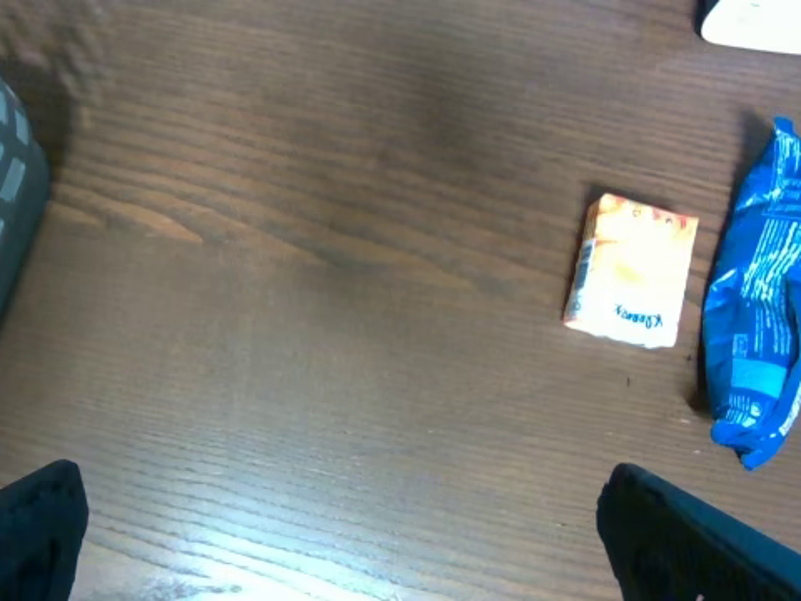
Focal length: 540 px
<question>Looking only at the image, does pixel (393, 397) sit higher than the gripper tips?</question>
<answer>yes</answer>
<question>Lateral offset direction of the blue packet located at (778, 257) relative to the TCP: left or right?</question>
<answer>right</answer>
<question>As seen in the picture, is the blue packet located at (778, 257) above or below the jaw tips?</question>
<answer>above</answer>
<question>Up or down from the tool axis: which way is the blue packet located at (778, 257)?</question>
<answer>down</answer>
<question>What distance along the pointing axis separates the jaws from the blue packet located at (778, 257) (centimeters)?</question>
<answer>21.0</answer>
